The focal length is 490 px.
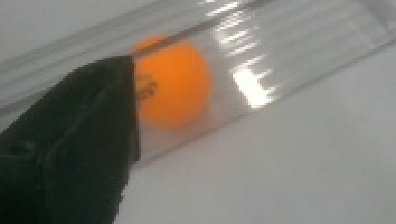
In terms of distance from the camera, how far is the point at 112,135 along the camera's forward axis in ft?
0.285

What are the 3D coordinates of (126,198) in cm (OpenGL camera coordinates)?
(-3.0, -3.7, -22.6)

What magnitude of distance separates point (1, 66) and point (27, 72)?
1.7 centimetres

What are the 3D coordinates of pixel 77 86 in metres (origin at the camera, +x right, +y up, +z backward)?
(-0.020, 0.005, -0.086)

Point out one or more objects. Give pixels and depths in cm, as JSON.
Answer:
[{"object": "orange ball", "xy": [173, 84], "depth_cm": 19.6}]

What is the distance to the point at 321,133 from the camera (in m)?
0.226

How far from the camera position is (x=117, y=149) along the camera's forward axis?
89 mm

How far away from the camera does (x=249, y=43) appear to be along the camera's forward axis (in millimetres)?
192

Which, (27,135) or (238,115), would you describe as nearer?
(27,135)

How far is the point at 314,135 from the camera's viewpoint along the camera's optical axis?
226mm

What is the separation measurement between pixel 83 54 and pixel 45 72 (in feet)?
0.069

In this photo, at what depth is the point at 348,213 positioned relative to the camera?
8.08 inches

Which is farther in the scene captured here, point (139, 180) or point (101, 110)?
point (139, 180)

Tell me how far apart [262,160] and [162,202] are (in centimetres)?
4.8

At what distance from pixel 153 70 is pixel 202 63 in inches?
0.78

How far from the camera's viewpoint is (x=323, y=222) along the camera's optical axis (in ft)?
0.674

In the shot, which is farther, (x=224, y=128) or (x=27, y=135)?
(x=224, y=128)

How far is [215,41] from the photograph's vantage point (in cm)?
18.2
